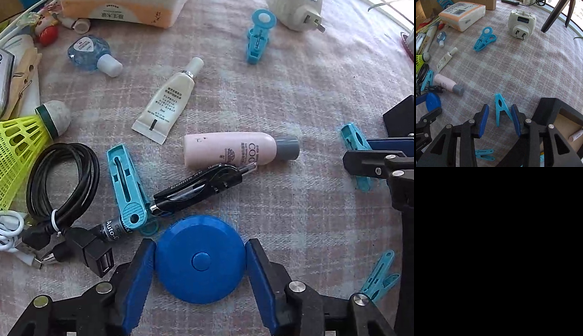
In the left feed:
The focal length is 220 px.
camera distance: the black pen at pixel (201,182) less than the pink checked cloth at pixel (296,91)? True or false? true
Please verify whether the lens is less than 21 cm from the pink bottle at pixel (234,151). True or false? true
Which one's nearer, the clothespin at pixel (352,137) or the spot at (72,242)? the spot at (72,242)
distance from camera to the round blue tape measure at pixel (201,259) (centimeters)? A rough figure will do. 10 cm
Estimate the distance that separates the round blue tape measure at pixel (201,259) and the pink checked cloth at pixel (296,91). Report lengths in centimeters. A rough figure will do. 14 cm
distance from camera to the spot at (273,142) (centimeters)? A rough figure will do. 12 cm
